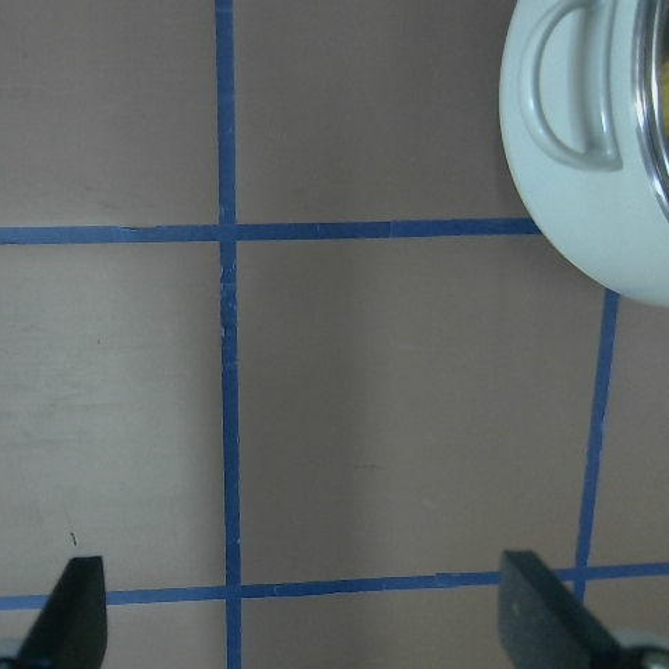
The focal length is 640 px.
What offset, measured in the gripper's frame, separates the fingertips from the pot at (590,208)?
The move is 14.5 cm right, 10.2 cm up and 14.5 cm forward.
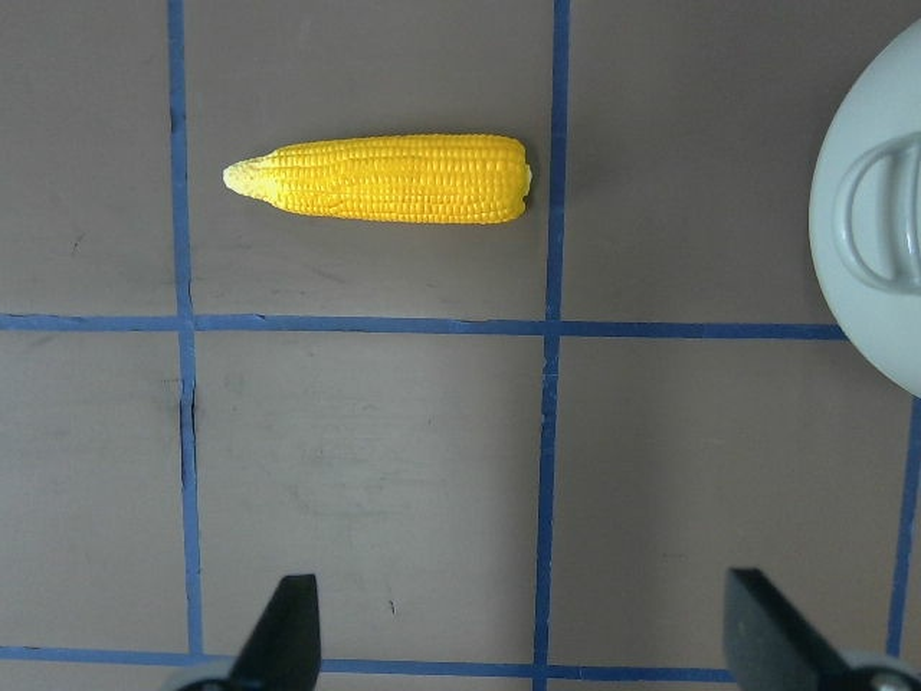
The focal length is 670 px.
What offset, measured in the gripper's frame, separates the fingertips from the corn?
The move is 5.8 cm left, 12.8 cm up and 23.0 cm forward.
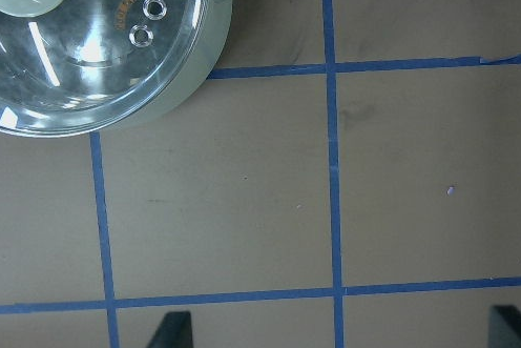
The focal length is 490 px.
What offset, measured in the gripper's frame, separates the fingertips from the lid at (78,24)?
The move is 19.5 cm left, 12.9 cm up and 25.0 cm forward.
